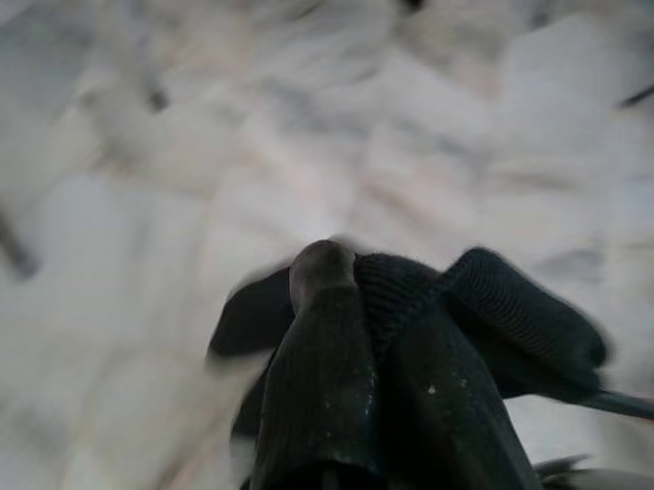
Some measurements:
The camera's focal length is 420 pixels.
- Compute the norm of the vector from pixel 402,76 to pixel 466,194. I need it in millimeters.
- The distance is about 322 millimeters.
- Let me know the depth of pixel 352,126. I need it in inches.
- It's roughly 35.1 inches from the lens.
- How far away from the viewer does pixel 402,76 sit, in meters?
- Depth: 0.965 meters.
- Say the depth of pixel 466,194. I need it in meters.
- Roughly 0.899 meters.
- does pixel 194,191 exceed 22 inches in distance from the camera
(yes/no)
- Yes
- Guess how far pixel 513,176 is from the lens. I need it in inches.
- Close to 37.2 inches.
